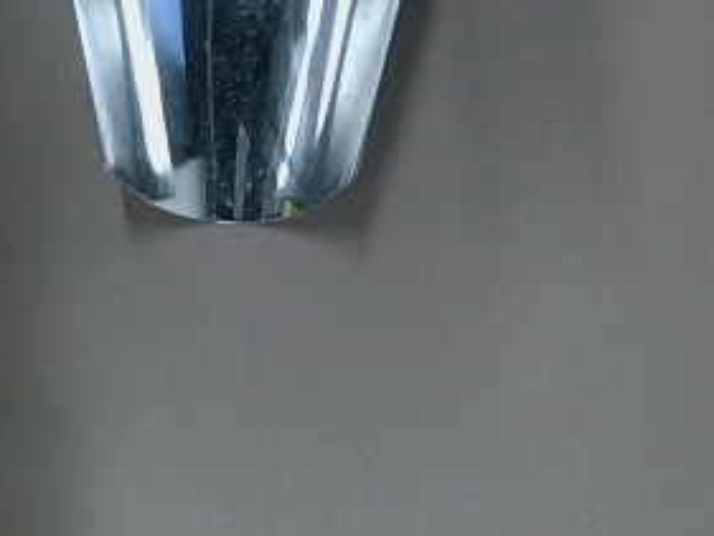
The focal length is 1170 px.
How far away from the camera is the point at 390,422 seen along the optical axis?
0.349 meters

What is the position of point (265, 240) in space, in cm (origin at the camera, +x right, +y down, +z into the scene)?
(-2.7, -0.8, 34.5)

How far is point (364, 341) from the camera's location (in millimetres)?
348

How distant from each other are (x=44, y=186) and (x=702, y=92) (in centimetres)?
19.3

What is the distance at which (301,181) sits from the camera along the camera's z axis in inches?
13.08

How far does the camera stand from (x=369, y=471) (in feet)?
1.143

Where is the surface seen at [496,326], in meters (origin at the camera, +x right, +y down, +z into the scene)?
(0.041, 0.017, 0.351)

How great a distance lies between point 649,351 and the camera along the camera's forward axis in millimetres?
354

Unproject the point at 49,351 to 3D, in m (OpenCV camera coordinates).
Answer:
(-0.091, 0.025, 0.341)

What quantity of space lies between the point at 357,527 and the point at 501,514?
0.141 feet

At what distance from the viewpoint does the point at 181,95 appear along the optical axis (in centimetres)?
32.2

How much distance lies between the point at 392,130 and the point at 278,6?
5.3cm

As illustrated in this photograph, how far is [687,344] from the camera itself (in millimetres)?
355

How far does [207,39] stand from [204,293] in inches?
2.93

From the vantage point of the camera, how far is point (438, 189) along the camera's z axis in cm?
34.8

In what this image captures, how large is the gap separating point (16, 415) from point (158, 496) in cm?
4.9

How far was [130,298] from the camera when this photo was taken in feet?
1.125

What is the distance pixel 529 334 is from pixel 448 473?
0.048 m
